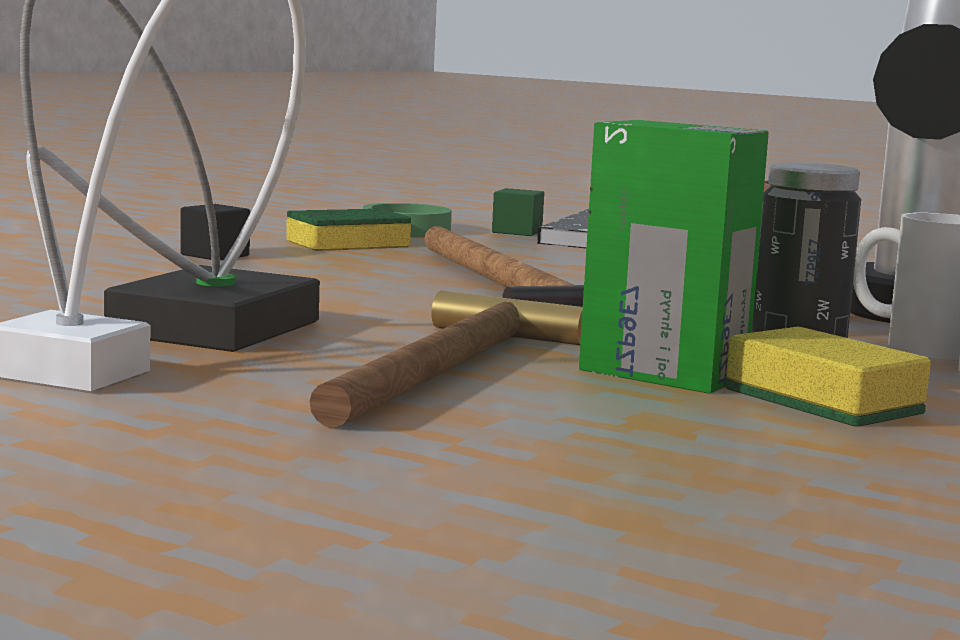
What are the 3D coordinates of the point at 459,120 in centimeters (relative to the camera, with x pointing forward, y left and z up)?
(340.5, 4.6, 45.2)

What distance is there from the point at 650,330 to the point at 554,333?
0.12m

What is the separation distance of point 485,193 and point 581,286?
0.84 m

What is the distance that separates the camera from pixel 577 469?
75.9 cm

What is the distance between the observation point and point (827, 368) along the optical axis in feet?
2.89

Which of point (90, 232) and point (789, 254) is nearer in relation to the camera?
point (90, 232)

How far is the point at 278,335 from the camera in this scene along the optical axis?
3.408ft

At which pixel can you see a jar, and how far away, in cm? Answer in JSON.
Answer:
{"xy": [807, 248], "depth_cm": 99.5}

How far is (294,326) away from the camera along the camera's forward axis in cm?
105.6

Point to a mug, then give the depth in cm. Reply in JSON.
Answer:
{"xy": [919, 284], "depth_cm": 106.8}

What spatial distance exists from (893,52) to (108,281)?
647 millimetres

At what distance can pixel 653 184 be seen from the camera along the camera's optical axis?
0.93 m

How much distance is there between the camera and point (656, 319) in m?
0.94

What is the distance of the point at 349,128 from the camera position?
9.829ft

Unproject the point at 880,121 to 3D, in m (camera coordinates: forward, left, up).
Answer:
(4.262, -1.137, 0.564)

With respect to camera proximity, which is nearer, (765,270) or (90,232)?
(90,232)

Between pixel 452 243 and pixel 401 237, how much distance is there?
0.10 meters

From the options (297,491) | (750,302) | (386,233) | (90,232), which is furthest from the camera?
(386,233)

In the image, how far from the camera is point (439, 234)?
141.1cm
